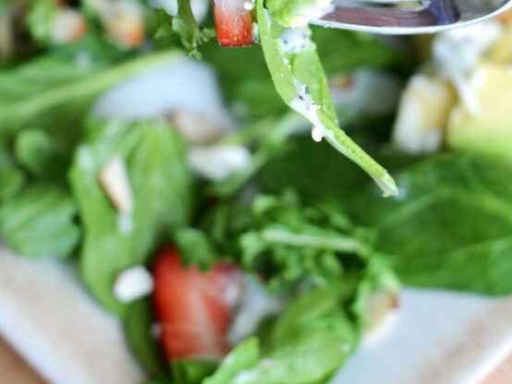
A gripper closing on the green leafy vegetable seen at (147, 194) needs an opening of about 2.8 centimetres.
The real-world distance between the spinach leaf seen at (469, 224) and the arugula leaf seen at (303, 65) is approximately 10.4 centimetres.
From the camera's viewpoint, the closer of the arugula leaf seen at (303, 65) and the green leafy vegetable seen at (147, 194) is the arugula leaf.
